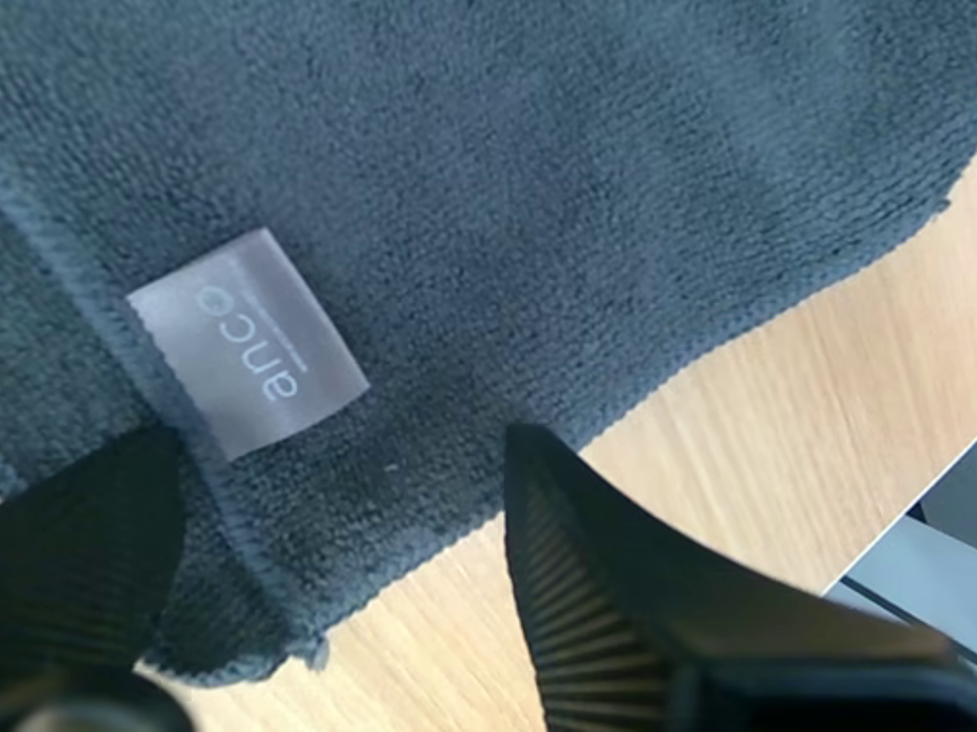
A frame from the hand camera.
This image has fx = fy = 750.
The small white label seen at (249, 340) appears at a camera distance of 9.4 centimeters.
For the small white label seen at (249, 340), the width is 1.9 centimeters.
